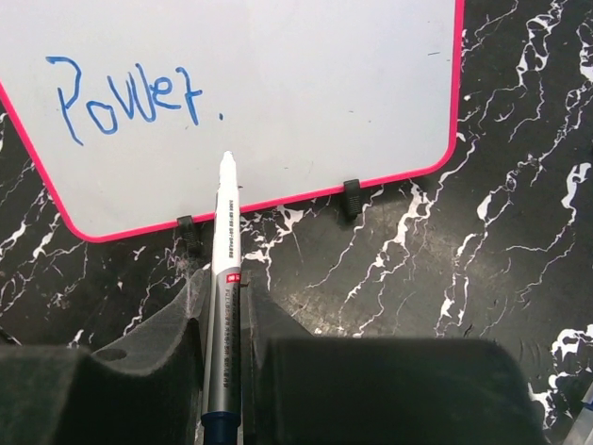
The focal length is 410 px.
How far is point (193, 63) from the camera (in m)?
0.300
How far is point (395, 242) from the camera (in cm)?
36.6
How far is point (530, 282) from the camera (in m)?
0.339
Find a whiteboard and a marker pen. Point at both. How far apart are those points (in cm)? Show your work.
Whiteboard: pixel (145, 85), depth ≈ 30.8 cm
Marker pen: pixel (221, 417), depth ≈ 9.7 cm
Gap across the image ≈ 17.0 cm
Depth gap = 30.8 − 9.7 = 21.1 cm
Straight-line distance = √(gap across the image² + depth gap²) = √(17.0² + 21.1²) = 27.1 cm
